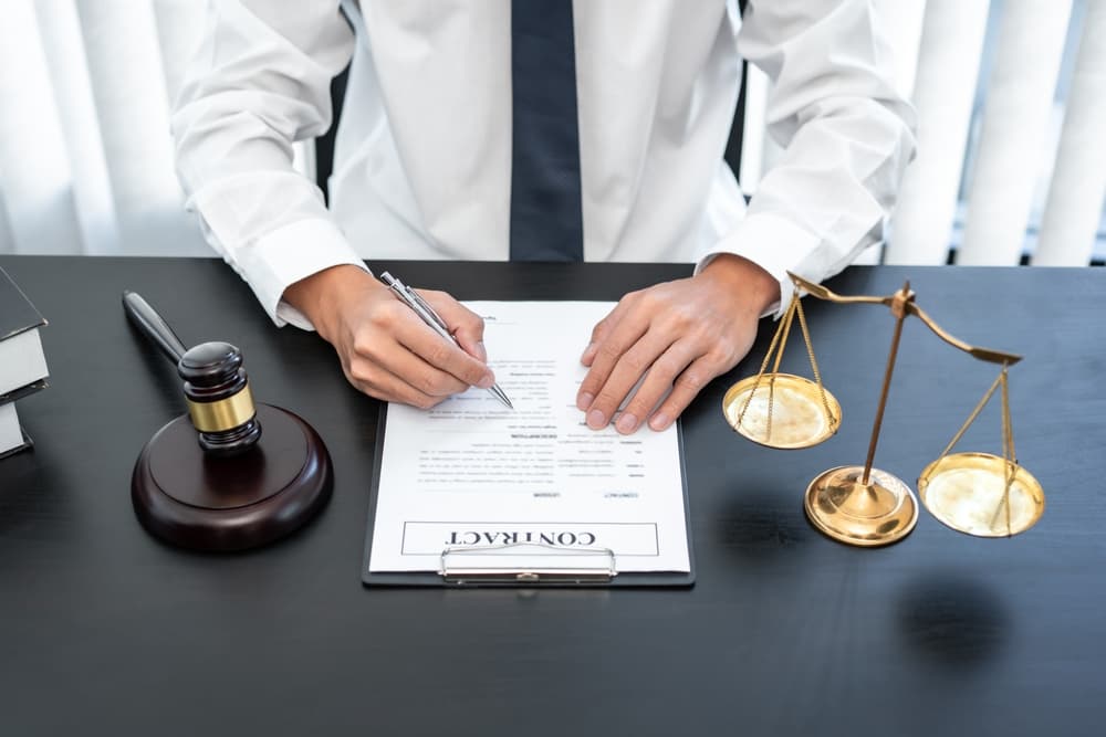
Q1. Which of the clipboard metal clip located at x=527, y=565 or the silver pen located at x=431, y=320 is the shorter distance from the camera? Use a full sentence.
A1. Comparing how far the clipboard metal clip located at x=527, y=565 and the silver pen located at x=431, y=320 are from the camera, the nearer is the clipboard metal clip.

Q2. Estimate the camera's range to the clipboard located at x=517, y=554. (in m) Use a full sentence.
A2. The range from the camera to the clipboard located at x=517, y=554 is 0.963 metres.

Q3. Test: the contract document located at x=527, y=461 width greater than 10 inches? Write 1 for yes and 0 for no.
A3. 0

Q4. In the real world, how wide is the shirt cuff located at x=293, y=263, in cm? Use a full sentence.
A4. The estimated width of the shirt cuff located at x=293, y=263 is 8.6 centimetres.

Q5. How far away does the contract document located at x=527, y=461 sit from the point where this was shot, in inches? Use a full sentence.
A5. The distance from the camera to the contract document located at x=527, y=461 is 41.0 inches.

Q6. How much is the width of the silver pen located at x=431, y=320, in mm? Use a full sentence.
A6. The physical width of the silver pen located at x=431, y=320 comes out to 11 millimetres.

